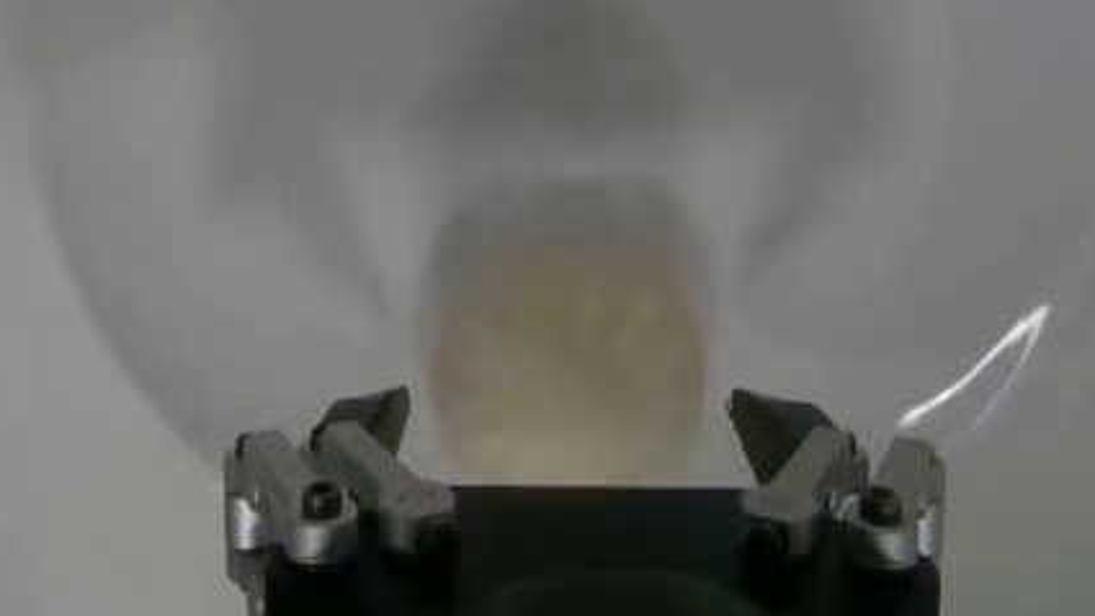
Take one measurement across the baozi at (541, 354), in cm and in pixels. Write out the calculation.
Physical span ≈ 8.6 cm
Endpoints: (431, 354), (699, 354)
Span in pixels = 699 - 431 = 268 px
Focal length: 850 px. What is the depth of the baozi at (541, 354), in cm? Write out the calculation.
Distance = focal length * physical span / span in pixels = 850 * 8.6 / 268 = 27.3 cm
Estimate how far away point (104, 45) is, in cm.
23.0
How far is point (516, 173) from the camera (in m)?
0.259
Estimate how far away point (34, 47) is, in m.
0.223
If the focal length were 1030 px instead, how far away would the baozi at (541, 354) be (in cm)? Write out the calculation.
Distance = focal length * physical span / span in pixels = 1030 * 8.6 / 268 = 33.1 cm
